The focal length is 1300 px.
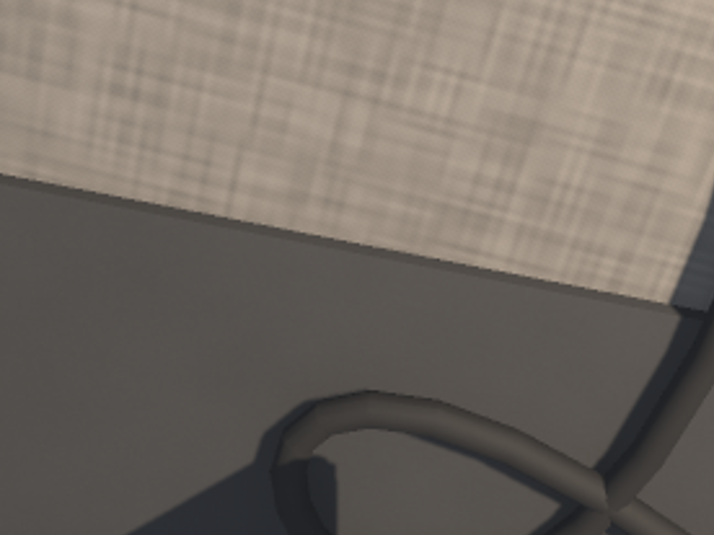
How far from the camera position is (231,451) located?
215 millimetres

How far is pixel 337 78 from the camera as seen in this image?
17.9cm

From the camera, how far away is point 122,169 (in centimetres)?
19.1

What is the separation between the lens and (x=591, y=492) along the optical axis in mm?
203

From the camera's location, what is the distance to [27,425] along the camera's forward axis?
0.217 metres

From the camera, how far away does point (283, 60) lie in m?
0.178
